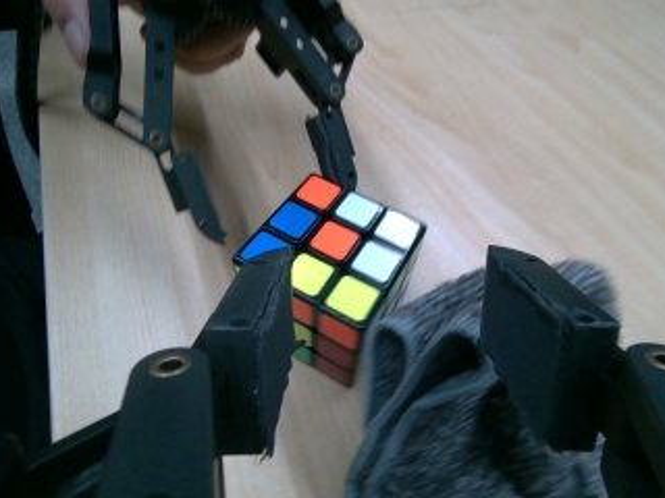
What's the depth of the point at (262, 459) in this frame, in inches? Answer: 7.1 in
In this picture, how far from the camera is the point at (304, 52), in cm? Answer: 18.7 cm
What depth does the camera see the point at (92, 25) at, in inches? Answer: 6.2 in
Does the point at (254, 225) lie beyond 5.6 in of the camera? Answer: yes
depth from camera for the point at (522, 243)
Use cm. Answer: 25.1 cm
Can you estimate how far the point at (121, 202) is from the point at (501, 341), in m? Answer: 0.227 m
